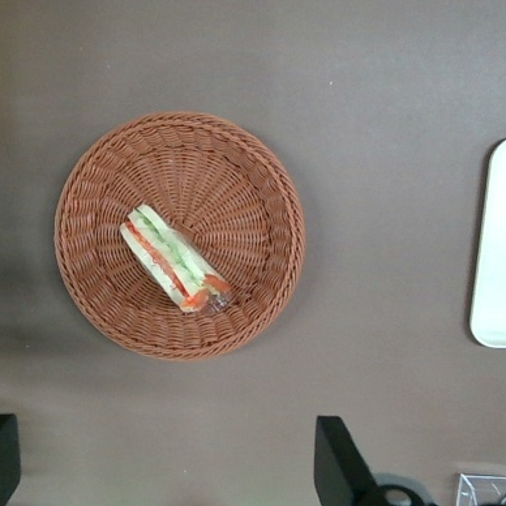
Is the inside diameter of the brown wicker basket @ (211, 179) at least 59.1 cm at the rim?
No
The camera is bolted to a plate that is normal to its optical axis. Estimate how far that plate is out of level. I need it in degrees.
Approx. 10°
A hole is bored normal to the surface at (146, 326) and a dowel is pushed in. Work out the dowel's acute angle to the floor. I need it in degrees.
Approx. 43°
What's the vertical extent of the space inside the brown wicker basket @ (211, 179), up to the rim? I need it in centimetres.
Approx. 4.4 cm
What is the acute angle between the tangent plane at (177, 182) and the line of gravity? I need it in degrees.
Approx. 89°
